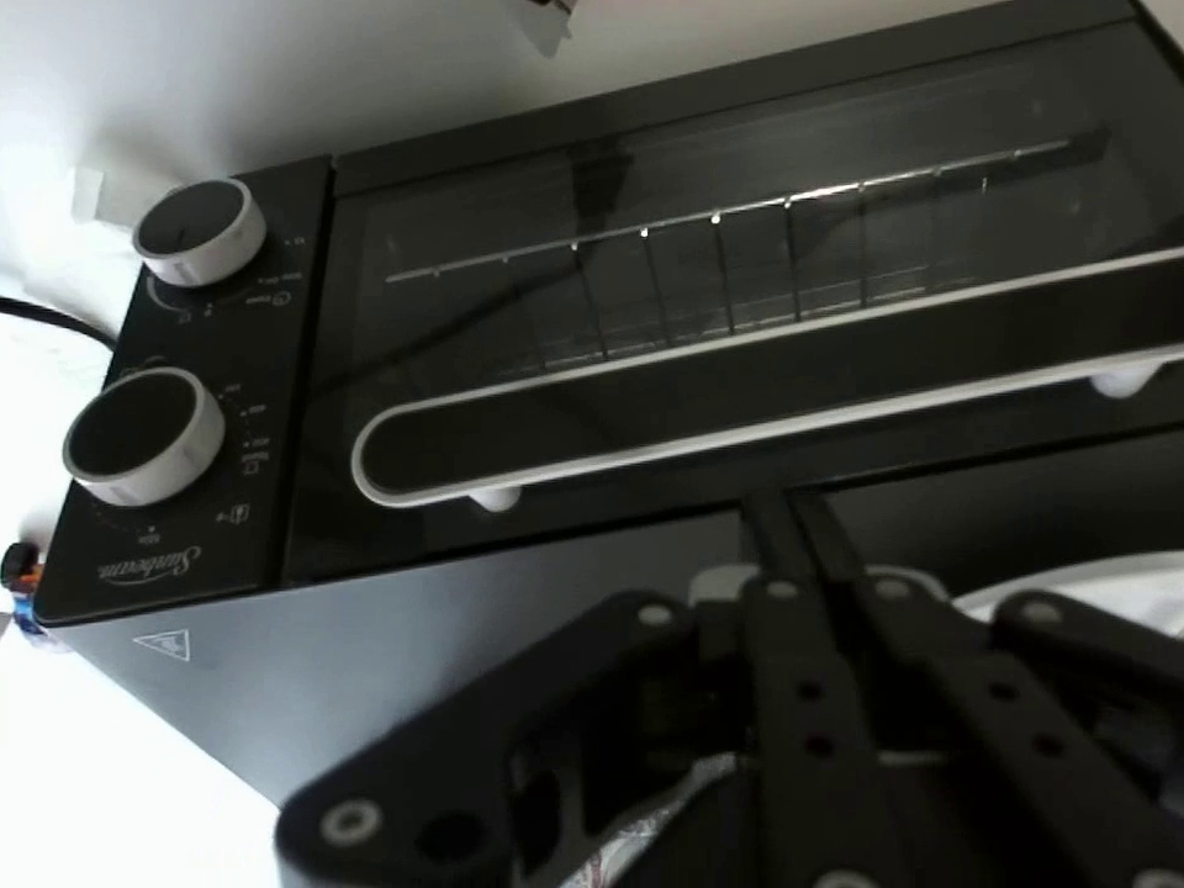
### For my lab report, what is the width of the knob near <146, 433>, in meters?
Something like 0.043 m.

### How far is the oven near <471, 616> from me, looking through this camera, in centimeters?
Close to 25.3 cm.

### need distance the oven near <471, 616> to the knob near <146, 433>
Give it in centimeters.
Around 10.6 cm.

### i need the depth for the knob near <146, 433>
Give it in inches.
Somewhere near 10.1 in.

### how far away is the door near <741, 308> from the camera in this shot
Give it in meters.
Somewhere near 0.279 m.

